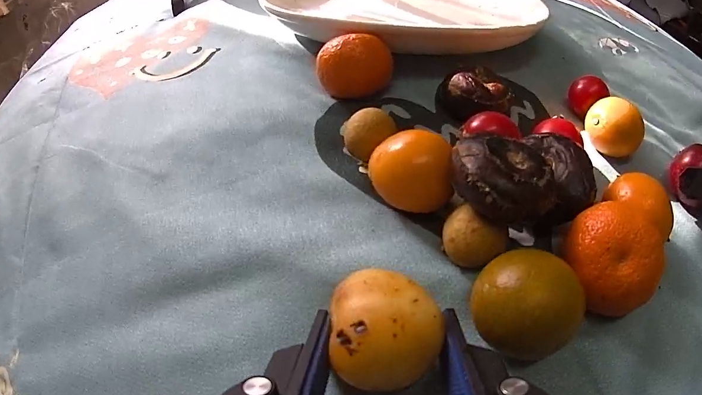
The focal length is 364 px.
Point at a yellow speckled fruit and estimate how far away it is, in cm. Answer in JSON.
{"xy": [384, 348], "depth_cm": 9.3}
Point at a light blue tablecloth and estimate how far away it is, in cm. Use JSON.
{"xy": [148, 218], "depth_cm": 15.3}
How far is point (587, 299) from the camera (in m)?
0.119
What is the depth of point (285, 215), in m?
0.158
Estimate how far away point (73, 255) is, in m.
0.137
